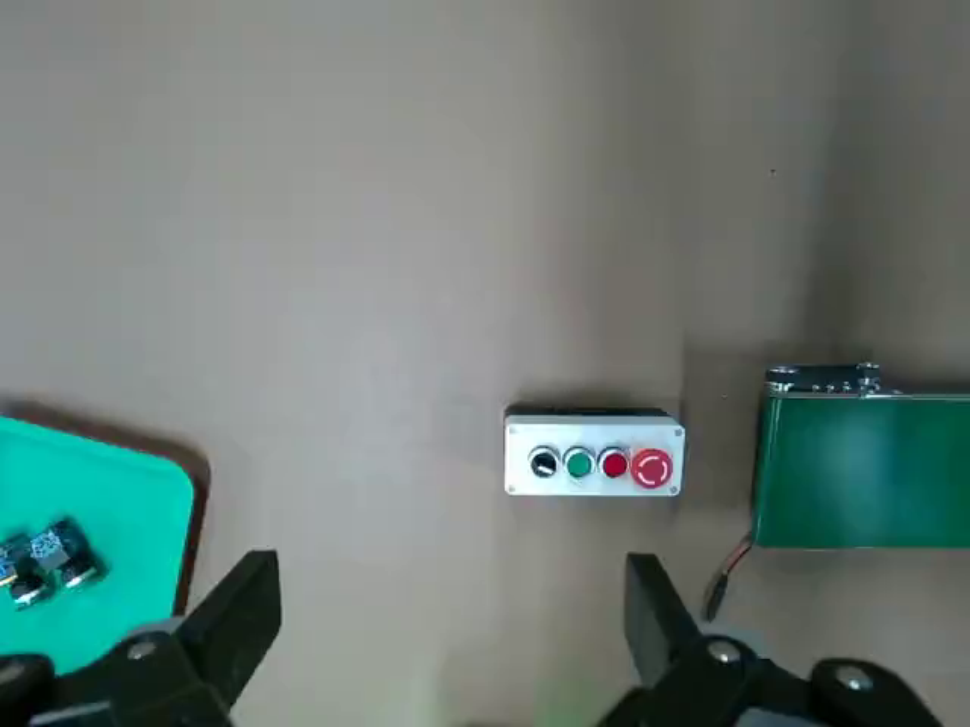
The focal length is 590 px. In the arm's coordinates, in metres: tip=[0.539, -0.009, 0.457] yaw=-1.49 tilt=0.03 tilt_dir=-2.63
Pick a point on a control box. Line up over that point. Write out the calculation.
Control box: pixel (593, 450)
Where the gripper would land: (481, 351)
Offset right in the image ~ 0.107 m
Offset up in the image ~ -0.086 m
Image right, in the arm's axes = (cos(yaw), sin(yaw)) = (cos(-1.49), sin(-1.49)) = (0.081, -0.997)
Image up, in the arm's axes = (-sin(yaw), cos(yaw)) = (0.997, 0.081)
Move = offset right * image right + offset up * image up = 0.107 * (0.081, -0.997) + (-0.086) * (0.997, 0.081) = (-0.077, -0.114) m
Goal = tip + move = (0.539, -0.009) + (-0.077, -0.114) = (0.462, -0.123) m
Distance to move = sqrt((-0.077)**2 + (-0.114)**2) = 0.138 m
Already lined up (within 0.02 m)? 0.138 >= 0.02, so no
